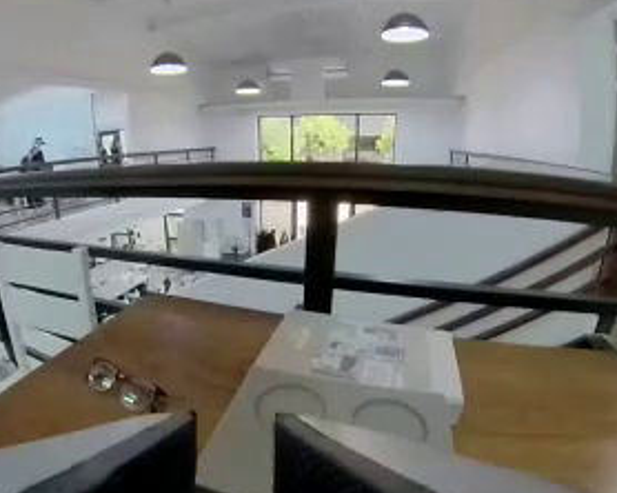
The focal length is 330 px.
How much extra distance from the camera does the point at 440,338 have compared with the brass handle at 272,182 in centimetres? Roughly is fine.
not visible

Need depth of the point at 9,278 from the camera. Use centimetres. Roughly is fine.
68

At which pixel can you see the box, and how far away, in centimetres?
342,385, 39 cm

